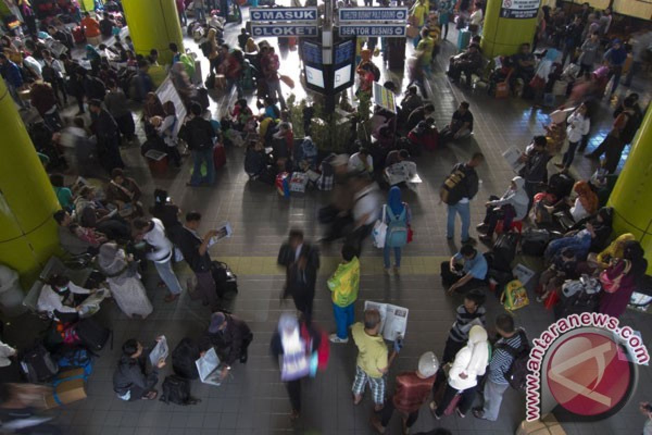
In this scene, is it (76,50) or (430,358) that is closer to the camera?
(430,358)

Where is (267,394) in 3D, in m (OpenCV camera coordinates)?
(-0.71, 2.14, 5.55)

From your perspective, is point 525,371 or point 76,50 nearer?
point 525,371

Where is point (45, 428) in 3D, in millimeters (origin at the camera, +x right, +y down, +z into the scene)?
(-2730, 2053, 4469)

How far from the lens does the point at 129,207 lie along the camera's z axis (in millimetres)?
7781

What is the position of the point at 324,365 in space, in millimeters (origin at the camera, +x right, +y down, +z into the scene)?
(-21, 1619, 5023)

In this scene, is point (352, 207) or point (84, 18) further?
point (84, 18)

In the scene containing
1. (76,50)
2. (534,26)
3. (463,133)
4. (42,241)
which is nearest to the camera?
(42,241)

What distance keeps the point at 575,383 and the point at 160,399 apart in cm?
445

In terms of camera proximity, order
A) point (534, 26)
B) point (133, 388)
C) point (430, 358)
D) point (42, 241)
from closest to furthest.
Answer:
point (430, 358) < point (133, 388) < point (42, 241) < point (534, 26)

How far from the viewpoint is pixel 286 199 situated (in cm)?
894

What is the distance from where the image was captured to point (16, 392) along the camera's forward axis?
420 cm

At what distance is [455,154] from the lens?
1021 centimetres

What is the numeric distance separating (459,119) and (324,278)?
534 centimetres

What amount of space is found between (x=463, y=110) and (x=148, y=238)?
725 centimetres

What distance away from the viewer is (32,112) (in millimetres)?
12289

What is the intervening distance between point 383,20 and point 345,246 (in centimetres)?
507

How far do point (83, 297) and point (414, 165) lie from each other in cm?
599

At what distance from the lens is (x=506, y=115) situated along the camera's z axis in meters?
11.8

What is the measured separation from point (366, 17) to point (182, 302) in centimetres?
590

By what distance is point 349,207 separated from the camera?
6660 millimetres

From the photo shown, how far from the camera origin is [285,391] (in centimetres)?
557

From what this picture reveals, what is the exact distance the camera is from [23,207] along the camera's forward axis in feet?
20.6
